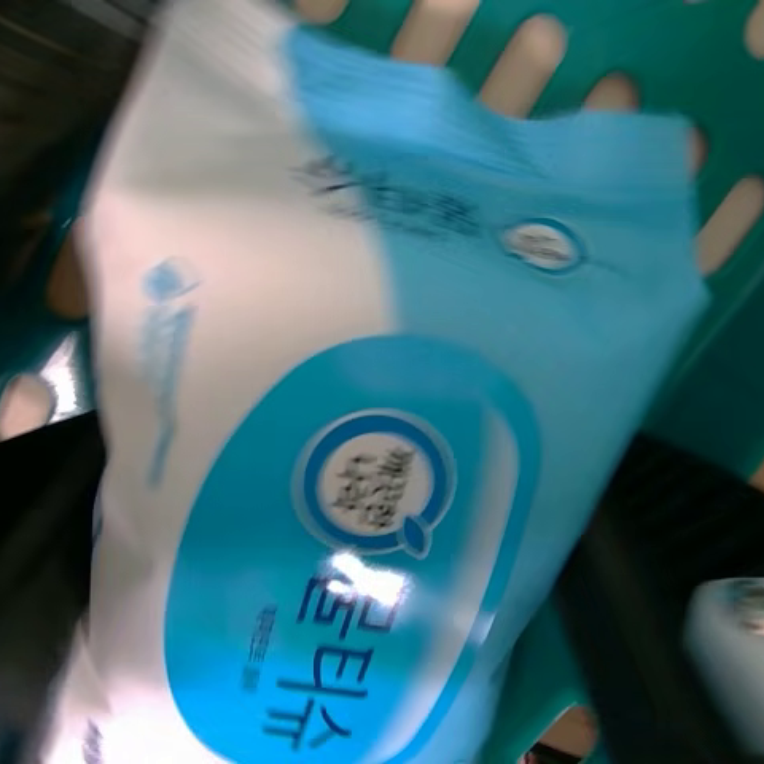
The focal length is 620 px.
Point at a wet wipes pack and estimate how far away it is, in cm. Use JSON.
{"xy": [397, 309], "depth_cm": 7.7}
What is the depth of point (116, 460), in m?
0.081
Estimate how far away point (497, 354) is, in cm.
7.9
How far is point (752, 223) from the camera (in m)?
0.128
